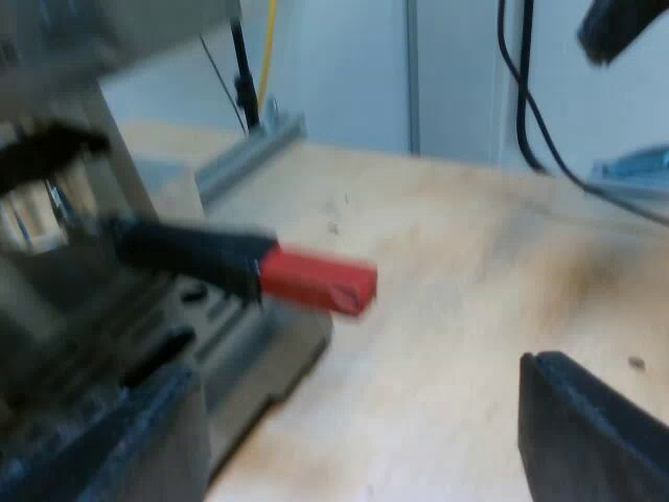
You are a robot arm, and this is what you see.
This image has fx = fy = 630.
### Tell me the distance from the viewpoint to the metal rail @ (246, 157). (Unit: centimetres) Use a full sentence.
In camera coordinates, the metal rail @ (246, 157) has a depth of 65.8 cm.

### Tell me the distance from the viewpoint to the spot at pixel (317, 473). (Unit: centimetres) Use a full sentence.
In camera coordinates, the spot at pixel (317, 473) has a depth of 35.5 cm.

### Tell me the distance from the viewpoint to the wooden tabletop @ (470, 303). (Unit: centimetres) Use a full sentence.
In camera coordinates, the wooden tabletop @ (470, 303) has a depth of 46.7 cm.

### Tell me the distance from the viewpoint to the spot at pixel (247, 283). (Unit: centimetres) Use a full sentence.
In camera coordinates, the spot at pixel (247, 283) has a depth of 26.8 cm.

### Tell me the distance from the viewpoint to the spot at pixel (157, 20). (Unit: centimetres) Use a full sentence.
In camera coordinates, the spot at pixel (157, 20) has a depth of 27.3 cm.

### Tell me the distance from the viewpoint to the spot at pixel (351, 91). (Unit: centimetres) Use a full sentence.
In camera coordinates, the spot at pixel (351, 91) has a depth of 128.8 cm.

